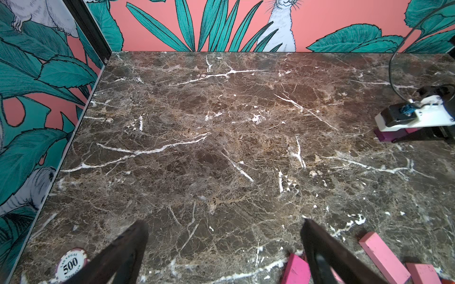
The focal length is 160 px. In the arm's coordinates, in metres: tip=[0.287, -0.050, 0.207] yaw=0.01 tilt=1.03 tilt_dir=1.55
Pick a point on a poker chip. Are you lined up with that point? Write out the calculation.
Poker chip: pixel (75, 259)
Where the gripper would land if lowered vertically: (217, 238)
Error right in the picture ≈ -0.210 m
Error up in the picture ≈ -0.026 m
Picture right, in the arm's axes = (cos(yaw), sin(yaw)) = (cos(0.01), sin(0.01)) = (1.000, 0.010)
Picture up, in the arm's axes = (-sin(yaw), cos(yaw)) = (-0.010, 1.000)
Move = error right × picture right + error up × picture up = -0.210 × (1.000, 0.010) + (-0.026) × (-0.010, 1.000) = (-0.210, -0.028) m
Goal = tip + move = (0.287, -0.050) + (-0.210, -0.028) = (0.077, -0.078) m
Length of the move = √((-0.210)² + (-0.028)²) = 0.212 m
Lined up (within 0.02 m)? 0.212 ≥ 0.02, so no
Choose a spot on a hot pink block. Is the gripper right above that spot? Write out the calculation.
Hot pink block: pixel (394, 270)
Where the gripper would land if lowered vertically: (217, 238)
Error right in the picture ≈ 0.267 m
Error up in the picture ≈ -0.040 m
Picture right, in the arm's axes = (cos(yaw), sin(yaw)) = (cos(0.01), sin(0.01)) = (1.000, 0.010)
Picture up, in the arm's axes = (-sin(yaw), cos(yaw)) = (-0.010, 1.000)
Move = error right × picture right + error up × picture up = 0.267 × (1.000, 0.010) + (-0.040) × (-0.010, 1.000) = (0.267, -0.037) m
Goal = tip + move = (0.287, -0.050) + (0.267, -0.037) = (0.554, -0.087) m
Length of the move = √(0.267² + (-0.037)²) = 0.270 m
Lined up (within 0.02 m)? 0.270 ≥ 0.02, so no
